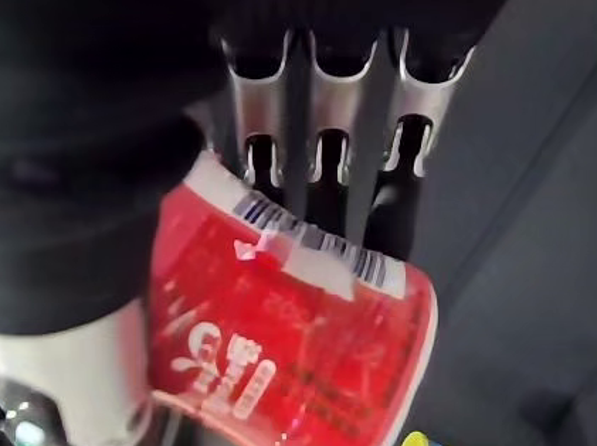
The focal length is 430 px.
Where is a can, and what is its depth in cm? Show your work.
Pixel: (292, 332)
Opposite edges: (218, 431), (327, 234)
Span in pixels = √((327 - 218)² + (431 - 234)²) = 225 px
Physical span ≈ 5.2 cm
Distance = focal length × physical span / span in pixels = 430 × 5.2 / 225 = 9.9 cm
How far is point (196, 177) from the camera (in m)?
0.103
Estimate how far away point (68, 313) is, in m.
0.064
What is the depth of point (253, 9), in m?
0.075
